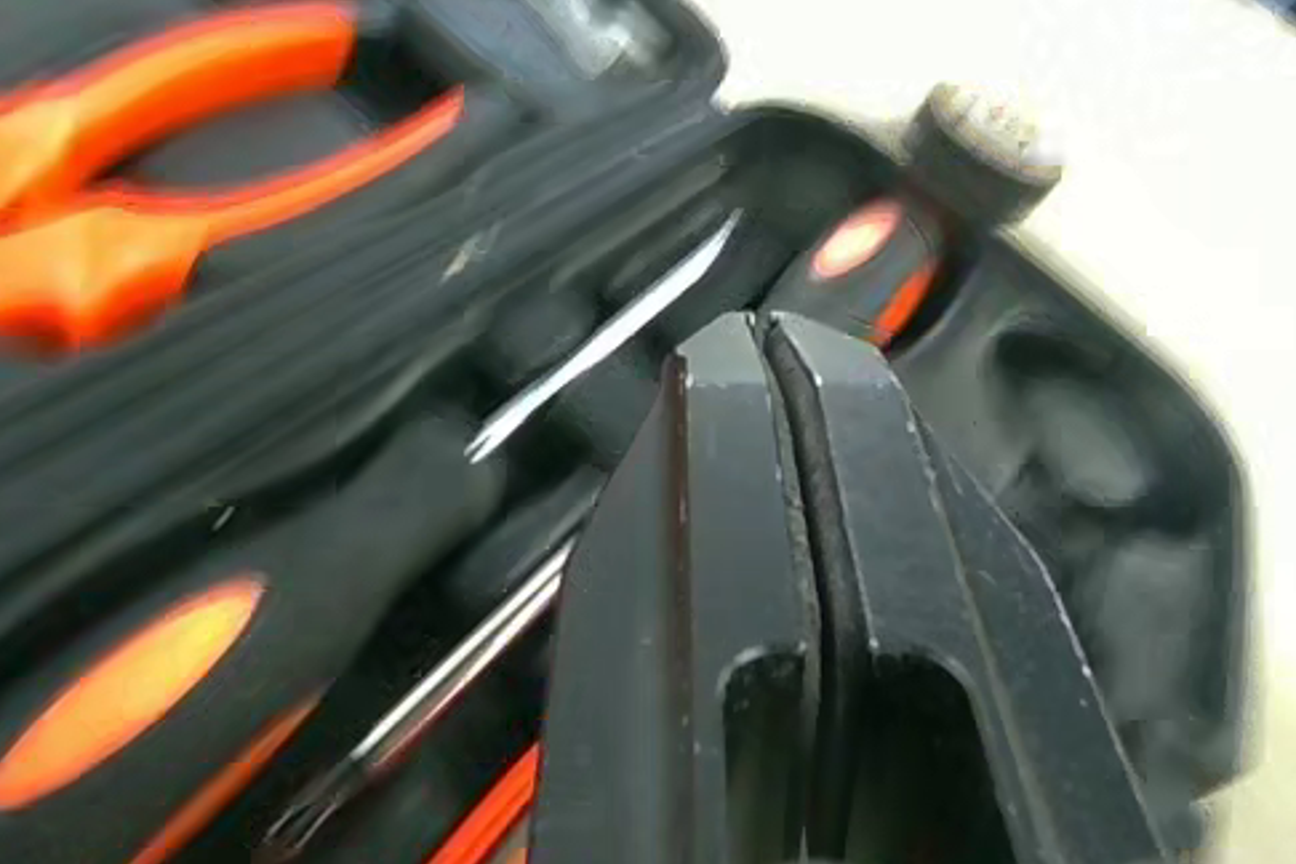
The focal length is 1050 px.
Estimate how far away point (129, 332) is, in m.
0.129
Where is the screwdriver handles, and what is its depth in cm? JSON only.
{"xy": [121, 697], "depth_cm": 10.3}
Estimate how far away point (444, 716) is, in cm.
12.5
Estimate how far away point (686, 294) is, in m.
0.193
